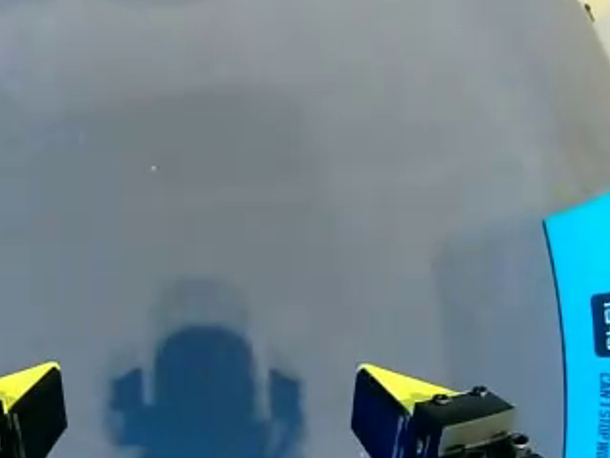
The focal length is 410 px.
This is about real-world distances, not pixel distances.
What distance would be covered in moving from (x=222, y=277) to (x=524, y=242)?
270mm

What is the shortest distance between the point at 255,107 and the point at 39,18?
22.0 centimetres

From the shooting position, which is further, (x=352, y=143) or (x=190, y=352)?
(x=352, y=143)

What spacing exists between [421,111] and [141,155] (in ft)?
0.77

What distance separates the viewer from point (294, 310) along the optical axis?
0.905 ft

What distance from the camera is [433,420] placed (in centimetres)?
7.3

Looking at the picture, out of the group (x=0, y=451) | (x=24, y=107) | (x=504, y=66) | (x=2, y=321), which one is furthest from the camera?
(x=504, y=66)

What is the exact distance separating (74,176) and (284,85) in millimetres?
177

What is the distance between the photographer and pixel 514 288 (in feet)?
1.07

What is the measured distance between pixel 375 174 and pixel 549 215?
0.650ft

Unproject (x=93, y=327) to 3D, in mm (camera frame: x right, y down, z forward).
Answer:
(-139, 68, 240)

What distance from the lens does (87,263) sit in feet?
0.81

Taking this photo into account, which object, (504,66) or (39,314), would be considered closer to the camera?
(39,314)

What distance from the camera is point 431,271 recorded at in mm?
308

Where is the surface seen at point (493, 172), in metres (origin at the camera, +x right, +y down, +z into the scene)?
(0.176, -0.049, 0.344)

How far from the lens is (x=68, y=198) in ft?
0.83

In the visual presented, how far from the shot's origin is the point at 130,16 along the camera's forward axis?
293 millimetres

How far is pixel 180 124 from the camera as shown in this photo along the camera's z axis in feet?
0.93

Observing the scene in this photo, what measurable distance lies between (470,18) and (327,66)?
207mm

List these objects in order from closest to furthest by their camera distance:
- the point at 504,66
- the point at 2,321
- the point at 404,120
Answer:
the point at 2,321
the point at 404,120
the point at 504,66

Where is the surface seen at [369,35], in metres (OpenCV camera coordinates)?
(0.067, -0.175, 0.343)

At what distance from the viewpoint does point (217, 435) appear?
246 millimetres

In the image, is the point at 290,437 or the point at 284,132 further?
the point at 284,132
